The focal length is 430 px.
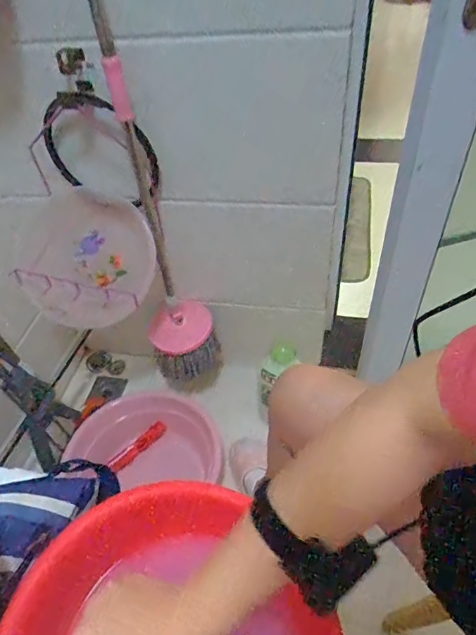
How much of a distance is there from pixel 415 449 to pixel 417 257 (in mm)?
348

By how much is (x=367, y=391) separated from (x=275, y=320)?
0.567 metres

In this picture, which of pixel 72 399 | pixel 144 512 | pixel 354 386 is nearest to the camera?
pixel 144 512

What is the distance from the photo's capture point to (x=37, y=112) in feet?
2.735

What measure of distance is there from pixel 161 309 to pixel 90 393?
0.413 m

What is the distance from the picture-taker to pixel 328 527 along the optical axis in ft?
2.244

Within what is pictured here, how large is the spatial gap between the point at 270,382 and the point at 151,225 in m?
0.450

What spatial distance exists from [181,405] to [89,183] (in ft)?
1.872

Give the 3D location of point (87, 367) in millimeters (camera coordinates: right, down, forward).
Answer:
(-446, 147, 1284)

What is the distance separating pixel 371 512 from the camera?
26.28 inches

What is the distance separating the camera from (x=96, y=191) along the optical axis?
922 mm

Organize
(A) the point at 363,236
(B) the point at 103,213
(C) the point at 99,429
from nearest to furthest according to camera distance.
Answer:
(B) the point at 103,213
(C) the point at 99,429
(A) the point at 363,236

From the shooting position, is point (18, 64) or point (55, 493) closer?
point (55, 493)

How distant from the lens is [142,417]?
1.101m

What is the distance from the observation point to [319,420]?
67.8 cm

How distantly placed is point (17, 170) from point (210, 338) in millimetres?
594

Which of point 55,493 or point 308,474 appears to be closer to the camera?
point 55,493

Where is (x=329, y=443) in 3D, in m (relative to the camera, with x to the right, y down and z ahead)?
(0.145, 0.200, 0.684)

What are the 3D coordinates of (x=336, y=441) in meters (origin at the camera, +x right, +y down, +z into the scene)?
(0.154, 0.194, 0.680)

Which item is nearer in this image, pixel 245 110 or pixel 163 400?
pixel 245 110

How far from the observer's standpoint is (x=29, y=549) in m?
0.503

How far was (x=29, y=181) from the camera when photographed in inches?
37.35

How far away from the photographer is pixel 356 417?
663mm
